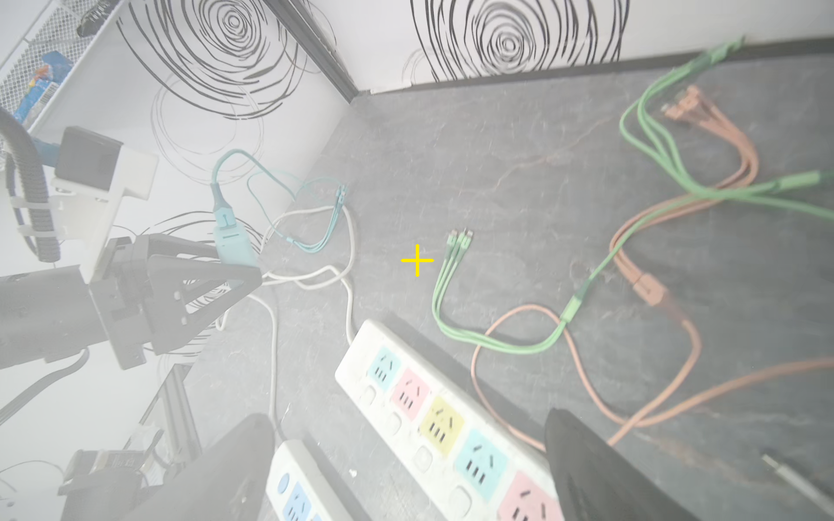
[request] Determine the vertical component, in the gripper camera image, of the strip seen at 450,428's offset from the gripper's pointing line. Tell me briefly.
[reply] Offset is 15.1 cm down.
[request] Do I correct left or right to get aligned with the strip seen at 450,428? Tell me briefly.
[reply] Right, as far as I can tell.
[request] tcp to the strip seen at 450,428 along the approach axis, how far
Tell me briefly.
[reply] Looks like 10.2 cm.
